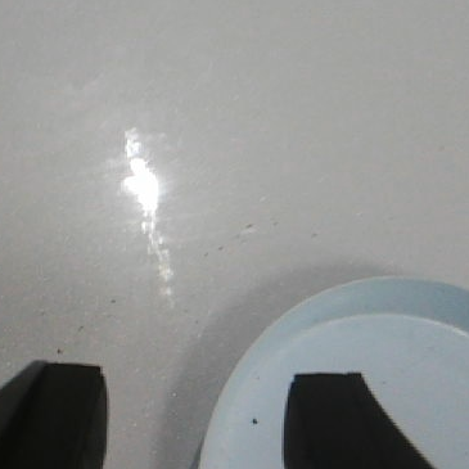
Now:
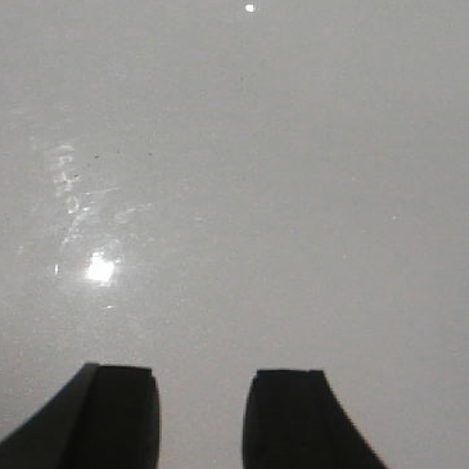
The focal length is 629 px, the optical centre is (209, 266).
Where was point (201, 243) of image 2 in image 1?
hidden
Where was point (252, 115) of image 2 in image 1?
[442, 201]
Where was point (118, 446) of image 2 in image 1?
on the gripper
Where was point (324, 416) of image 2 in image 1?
on the gripper
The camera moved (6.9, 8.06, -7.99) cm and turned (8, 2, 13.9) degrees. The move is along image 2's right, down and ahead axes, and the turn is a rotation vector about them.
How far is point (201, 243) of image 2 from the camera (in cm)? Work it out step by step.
Match in image 1: hidden, so can't triangulate
Depth by eye: about 33.8 cm
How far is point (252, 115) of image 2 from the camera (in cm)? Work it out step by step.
Match in image 1: (442, 201)
Lens distortion: small
With the camera's turn undone = (442, 201) rotated by (-8, -2, -13.9) degrees = (404, 238)
Shift in x = 404 - 252 = 152 px
Pixels from centre = 404 - 209 = 195 px
Depth = (focal length * move right - pixels from centre * move ahead) / shift = (629 * 6.9 - 195 * (-7.99)) / 152 = (4340.1 - (-1558.05)) / 152 = 5898.15 / 152 = 38.8 cm
